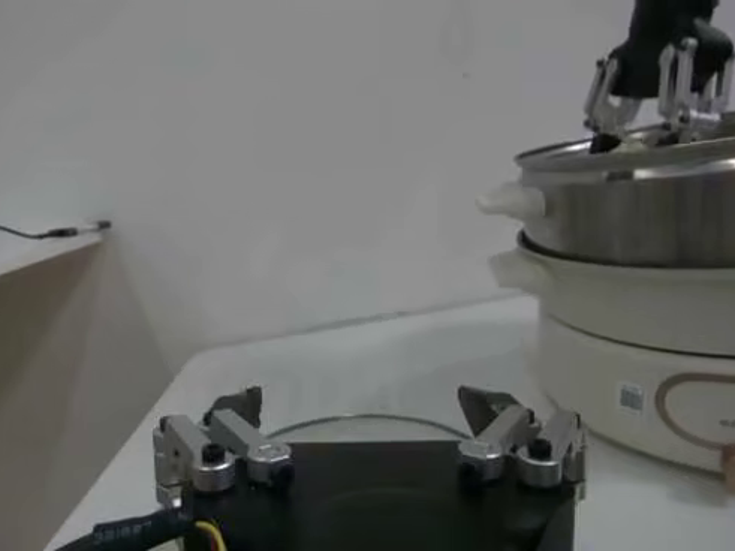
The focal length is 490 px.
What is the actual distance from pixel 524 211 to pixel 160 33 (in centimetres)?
54.5

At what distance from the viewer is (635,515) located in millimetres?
314

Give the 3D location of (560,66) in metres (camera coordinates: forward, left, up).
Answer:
(0.667, -0.254, 0.276)

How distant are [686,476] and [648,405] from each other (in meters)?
0.055

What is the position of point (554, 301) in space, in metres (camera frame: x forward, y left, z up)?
(0.389, -0.143, -0.020)

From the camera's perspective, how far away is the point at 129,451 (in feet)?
1.559

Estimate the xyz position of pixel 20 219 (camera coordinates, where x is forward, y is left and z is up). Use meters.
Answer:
(0.687, 0.512, 0.083)

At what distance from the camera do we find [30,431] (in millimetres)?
765

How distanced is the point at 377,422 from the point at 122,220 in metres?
0.487

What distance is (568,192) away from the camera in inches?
13.60

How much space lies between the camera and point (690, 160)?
0.282 m

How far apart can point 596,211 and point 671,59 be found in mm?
116

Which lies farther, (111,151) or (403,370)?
(111,151)

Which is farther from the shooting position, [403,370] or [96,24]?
[96,24]

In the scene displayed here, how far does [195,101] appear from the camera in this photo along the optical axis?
2.164 feet

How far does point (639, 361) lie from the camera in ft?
1.096

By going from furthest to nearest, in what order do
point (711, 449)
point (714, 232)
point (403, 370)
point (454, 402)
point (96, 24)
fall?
point (96, 24) > point (403, 370) > point (454, 402) > point (711, 449) > point (714, 232)

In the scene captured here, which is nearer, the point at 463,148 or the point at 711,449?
the point at 711,449

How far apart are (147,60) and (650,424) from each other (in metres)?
0.695

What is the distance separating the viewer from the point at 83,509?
39.4cm

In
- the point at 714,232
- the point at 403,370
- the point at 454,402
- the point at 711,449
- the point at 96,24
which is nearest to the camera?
the point at 714,232

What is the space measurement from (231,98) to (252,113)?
34 millimetres

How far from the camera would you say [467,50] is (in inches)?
25.92
